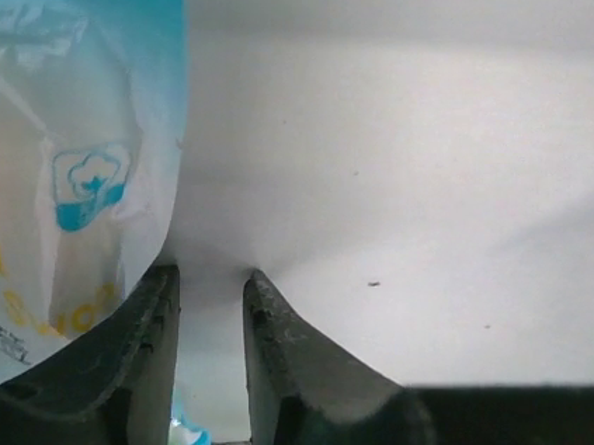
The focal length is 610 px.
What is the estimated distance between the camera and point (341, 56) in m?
0.105

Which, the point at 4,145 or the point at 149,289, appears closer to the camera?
the point at 4,145

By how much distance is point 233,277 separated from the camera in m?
0.150

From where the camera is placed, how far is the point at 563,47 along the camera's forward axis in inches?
4.20

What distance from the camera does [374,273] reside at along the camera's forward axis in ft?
0.492

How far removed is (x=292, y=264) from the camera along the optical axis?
147 millimetres

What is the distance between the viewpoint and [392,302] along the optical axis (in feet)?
0.523

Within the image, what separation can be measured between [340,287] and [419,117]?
0.176 ft

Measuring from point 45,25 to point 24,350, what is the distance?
0.255 ft

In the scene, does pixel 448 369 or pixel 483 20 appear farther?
pixel 448 369

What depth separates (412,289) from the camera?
0.510 feet

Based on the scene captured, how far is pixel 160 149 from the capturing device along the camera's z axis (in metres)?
0.113

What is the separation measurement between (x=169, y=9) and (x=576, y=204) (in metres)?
0.094

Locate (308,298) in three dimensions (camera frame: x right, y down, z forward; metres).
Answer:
(0.002, 0.019, 0.157)

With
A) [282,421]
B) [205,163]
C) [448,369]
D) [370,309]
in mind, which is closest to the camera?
[282,421]

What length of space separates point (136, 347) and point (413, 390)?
0.064m

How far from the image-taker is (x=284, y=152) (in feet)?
0.396

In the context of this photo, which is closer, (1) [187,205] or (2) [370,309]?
(1) [187,205]

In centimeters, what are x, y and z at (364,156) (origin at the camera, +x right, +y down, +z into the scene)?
(1.3, -1.3, 12.2)

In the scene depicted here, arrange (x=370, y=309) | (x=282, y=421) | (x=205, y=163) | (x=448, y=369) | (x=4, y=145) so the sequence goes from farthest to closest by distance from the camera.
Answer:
(x=448, y=369) > (x=370, y=309) > (x=205, y=163) > (x=4, y=145) > (x=282, y=421)

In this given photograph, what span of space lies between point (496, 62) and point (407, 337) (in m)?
0.087

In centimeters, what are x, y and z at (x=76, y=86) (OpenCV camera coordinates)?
(-3.7, -2.3, 9.7)

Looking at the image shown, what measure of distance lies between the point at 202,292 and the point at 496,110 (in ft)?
0.267
